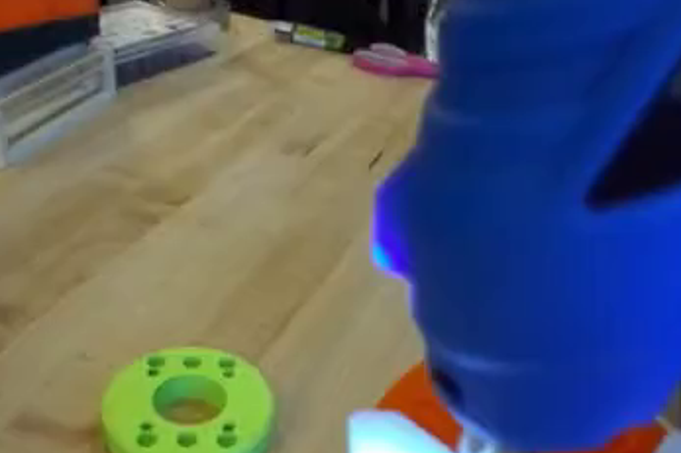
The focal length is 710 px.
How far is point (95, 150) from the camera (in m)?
0.624
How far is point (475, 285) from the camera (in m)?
0.077
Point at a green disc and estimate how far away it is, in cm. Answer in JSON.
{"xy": [189, 401], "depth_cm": 38.9}
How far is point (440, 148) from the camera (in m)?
0.074
